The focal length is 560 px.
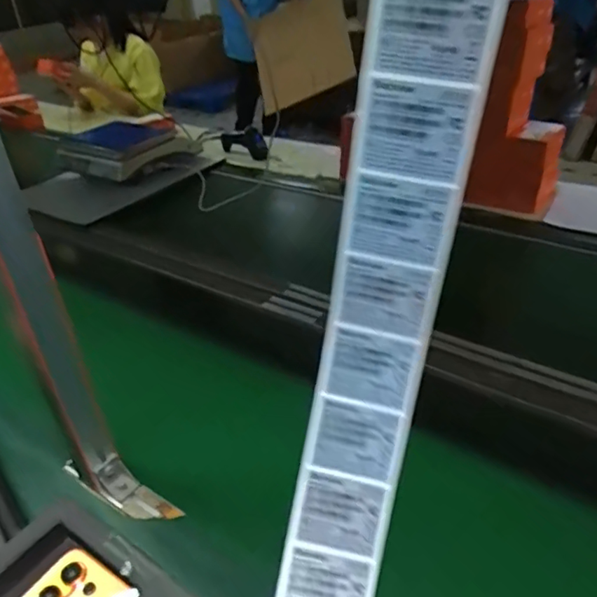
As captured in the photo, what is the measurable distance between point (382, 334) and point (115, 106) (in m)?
2.387

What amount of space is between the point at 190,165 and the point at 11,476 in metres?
1.031

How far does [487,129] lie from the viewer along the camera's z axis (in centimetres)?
119.4

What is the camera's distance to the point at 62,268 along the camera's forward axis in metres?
1.319

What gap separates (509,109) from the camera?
47.33 inches

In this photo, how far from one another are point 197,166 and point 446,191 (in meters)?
1.528

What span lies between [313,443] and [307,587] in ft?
0.224

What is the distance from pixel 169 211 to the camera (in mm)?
1503

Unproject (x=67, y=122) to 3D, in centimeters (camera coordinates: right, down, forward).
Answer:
(-84.3, -64.1, 204.4)

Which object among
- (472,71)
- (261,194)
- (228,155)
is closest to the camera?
(472,71)

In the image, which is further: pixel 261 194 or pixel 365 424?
pixel 261 194

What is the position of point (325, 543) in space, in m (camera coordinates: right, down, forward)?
(0.013, 0.120, 0.275)

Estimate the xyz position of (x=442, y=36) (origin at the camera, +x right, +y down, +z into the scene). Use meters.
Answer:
(0.051, -0.092, 0.198)

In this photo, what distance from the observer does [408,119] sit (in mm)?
215

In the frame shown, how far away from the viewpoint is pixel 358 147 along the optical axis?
0.224 m

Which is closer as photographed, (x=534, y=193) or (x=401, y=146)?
(x=401, y=146)

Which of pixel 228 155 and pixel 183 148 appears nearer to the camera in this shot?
pixel 183 148

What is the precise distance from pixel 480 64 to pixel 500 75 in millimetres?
1072

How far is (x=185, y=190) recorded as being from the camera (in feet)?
5.133

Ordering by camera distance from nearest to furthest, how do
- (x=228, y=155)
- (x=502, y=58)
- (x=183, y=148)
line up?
(x=502, y=58)
(x=183, y=148)
(x=228, y=155)

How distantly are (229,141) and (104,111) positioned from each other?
0.818 meters

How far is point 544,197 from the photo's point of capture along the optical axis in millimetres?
1290

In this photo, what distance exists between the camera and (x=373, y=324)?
0.854 feet
